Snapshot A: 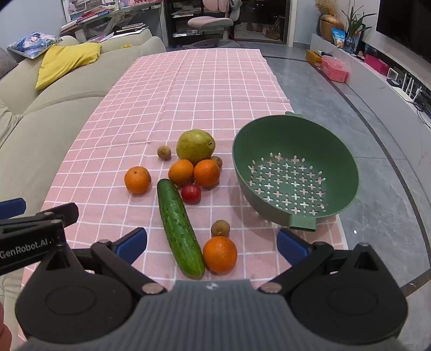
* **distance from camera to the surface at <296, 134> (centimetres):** 34.3
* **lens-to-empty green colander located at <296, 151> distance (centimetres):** 36.1
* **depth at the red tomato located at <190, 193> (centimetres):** 31.2
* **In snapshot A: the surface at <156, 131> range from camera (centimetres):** 44.0
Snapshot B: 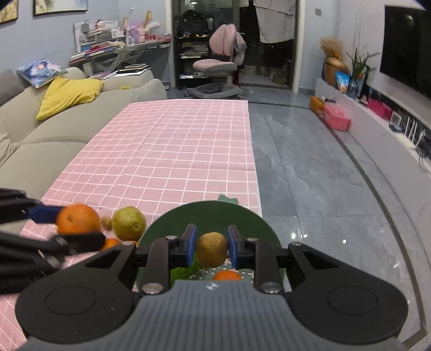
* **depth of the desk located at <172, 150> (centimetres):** 58.0
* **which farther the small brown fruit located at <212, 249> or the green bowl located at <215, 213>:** green bowl
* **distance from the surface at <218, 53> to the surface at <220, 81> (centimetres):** 51.3
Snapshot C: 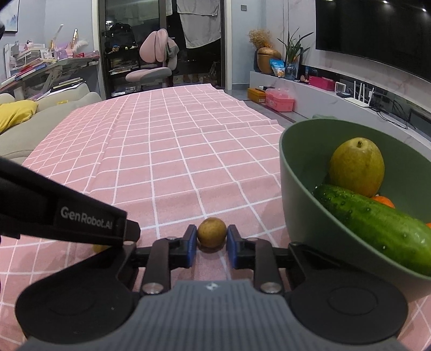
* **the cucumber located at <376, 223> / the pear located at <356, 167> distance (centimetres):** 9.0
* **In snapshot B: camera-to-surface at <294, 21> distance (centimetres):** 223.1
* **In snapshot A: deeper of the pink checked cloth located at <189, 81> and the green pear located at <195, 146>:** pink checked cloth
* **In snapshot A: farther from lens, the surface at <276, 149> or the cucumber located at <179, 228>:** surface at <276, 149>
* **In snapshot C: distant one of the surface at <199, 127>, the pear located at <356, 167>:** surface at <199, 127>
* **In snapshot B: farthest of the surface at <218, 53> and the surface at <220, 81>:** surface at <220, 81>
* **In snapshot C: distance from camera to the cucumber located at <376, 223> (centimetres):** 7.6
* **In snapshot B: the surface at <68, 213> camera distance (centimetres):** 13.6
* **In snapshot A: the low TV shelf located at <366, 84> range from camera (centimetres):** 123.8
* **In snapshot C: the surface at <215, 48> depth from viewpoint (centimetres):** 289.4
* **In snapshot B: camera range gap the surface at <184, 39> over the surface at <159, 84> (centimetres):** 61.4
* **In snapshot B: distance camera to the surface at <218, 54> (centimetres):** 205.6
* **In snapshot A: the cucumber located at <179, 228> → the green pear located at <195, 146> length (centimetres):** 13.8
